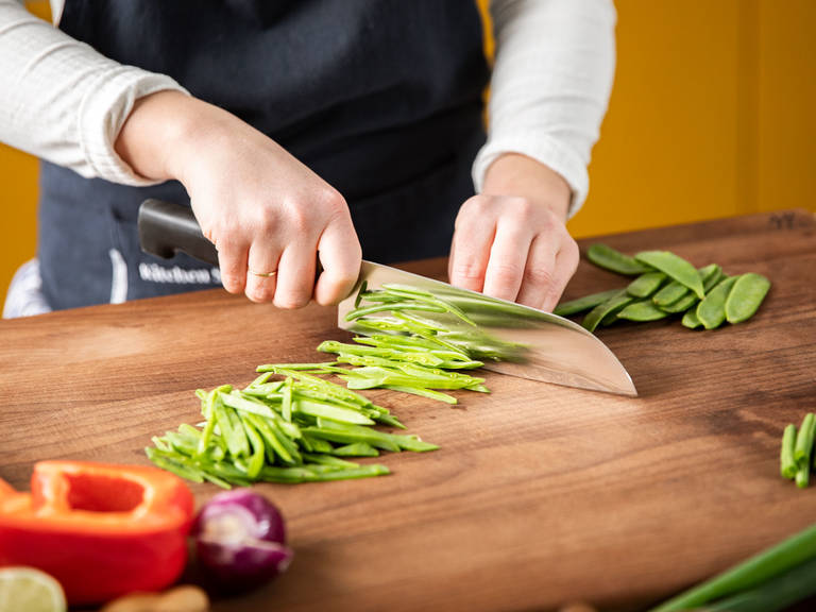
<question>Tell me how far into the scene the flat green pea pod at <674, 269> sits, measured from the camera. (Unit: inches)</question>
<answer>39.1 in</answer>
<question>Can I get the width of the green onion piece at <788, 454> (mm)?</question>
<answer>7 mm</answer>
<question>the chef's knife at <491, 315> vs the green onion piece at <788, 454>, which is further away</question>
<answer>the chef's knife</answer>
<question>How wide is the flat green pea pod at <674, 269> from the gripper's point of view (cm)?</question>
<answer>1.5 cm</answer>
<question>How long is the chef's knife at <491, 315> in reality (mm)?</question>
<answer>317 mm</answer>
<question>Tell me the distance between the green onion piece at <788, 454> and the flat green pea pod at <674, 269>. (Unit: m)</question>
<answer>0.275 m</answer>
